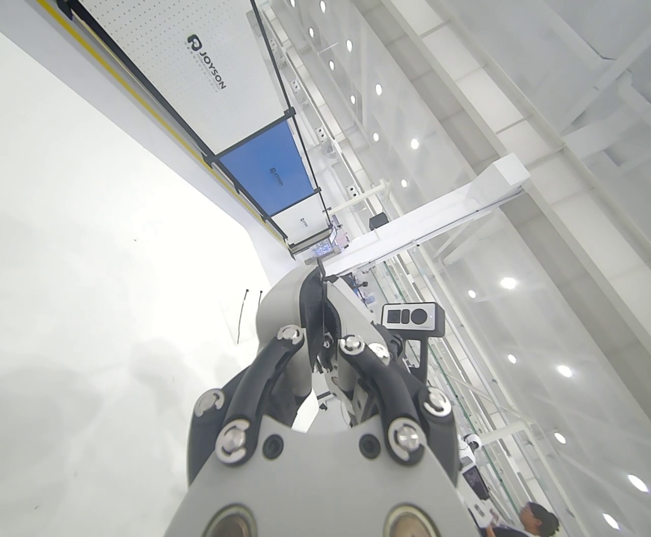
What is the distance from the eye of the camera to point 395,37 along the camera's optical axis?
3.11 m

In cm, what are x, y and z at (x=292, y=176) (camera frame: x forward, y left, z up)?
(287.1, 32.3, 130.7)

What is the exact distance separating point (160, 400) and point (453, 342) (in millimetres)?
5720

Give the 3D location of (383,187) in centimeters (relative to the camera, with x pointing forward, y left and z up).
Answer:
(477.3, -132.9, 194.5)

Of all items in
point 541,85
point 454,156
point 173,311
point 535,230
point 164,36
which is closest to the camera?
point 173,311

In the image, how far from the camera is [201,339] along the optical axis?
0.34 metres

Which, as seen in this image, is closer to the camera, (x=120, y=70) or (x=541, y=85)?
(x=120, y=70)

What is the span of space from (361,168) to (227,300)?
5451mm

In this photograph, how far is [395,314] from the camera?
0.992 ft

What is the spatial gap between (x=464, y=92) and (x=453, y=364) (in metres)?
4.83

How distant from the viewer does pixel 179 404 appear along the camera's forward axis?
0.26 meters

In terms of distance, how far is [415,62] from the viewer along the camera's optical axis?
2993mm

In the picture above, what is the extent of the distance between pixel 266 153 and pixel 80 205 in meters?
2.57

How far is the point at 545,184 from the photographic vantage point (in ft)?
6.80

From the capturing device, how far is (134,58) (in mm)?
1390

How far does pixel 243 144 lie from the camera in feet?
7.38

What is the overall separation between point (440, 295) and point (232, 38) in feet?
15.99

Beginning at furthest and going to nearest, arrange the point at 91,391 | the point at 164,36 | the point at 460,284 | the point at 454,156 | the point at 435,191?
1. the point at 460,284
2. the point at 435,191
3. the point at 454,156
4. the point at 164,36
5. the point at 91,391

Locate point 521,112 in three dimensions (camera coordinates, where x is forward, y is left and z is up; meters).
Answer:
(2.235, -2.035, 1.718)

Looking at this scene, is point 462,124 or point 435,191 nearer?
point 462,124

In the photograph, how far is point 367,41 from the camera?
3535mm

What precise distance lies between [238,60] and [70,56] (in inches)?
38.71

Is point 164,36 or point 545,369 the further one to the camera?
point 545,369
